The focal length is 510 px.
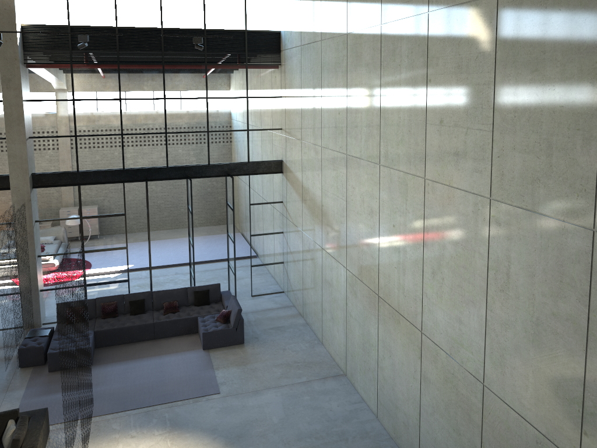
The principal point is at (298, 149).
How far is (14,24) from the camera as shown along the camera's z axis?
37.7 feet

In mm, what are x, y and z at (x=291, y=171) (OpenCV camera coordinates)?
(-192, 580, 13502)

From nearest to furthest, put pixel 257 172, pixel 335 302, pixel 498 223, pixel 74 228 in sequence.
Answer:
pixel 498 223
pixel 335 302
pixel 74 228
pixel 257 172

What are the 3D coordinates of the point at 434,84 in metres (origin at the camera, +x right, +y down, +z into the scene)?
(1.83, -0.87, 6.89)

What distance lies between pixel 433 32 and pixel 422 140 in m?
1.49

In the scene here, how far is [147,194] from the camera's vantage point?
12758 millimetres

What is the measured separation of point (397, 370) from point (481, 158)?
13.6 ft

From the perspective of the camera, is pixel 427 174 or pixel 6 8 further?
pixel 6 8

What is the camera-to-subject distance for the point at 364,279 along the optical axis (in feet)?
30.7

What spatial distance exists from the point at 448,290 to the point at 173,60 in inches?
361

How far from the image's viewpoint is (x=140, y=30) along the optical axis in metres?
12.8

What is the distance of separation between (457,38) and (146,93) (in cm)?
885

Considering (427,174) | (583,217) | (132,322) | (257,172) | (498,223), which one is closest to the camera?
(583,217)

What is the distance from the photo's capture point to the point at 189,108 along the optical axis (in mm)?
13369

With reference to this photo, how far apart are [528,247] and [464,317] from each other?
159cm

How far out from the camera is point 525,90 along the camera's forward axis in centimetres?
529

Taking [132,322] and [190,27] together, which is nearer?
[132,322]

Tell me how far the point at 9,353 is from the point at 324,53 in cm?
966

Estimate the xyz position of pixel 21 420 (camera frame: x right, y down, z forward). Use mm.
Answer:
(-4301, 4212, 7936)

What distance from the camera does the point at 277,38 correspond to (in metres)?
13.9

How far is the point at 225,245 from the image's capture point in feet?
62.1

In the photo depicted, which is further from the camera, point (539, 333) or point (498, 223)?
point (498, 223)

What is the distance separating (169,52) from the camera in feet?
42.8
